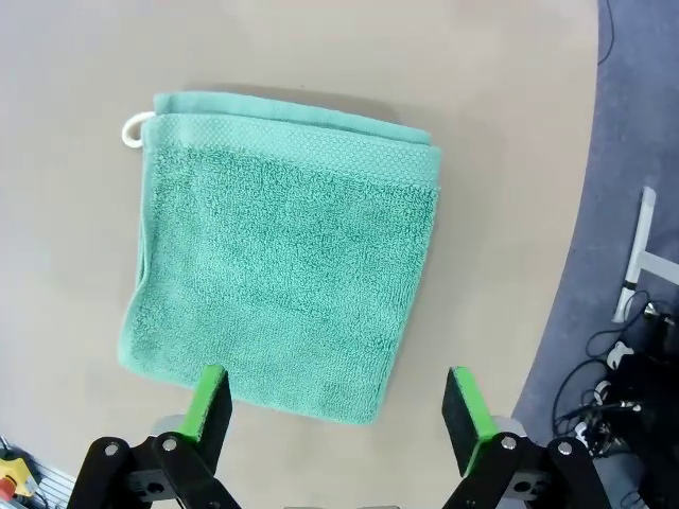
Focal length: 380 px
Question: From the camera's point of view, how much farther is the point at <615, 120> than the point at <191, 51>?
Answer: 802 millimetres.

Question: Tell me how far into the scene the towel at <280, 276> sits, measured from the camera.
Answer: 201 millimetres.

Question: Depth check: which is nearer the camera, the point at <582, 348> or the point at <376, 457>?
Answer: The point at <376, 457>.

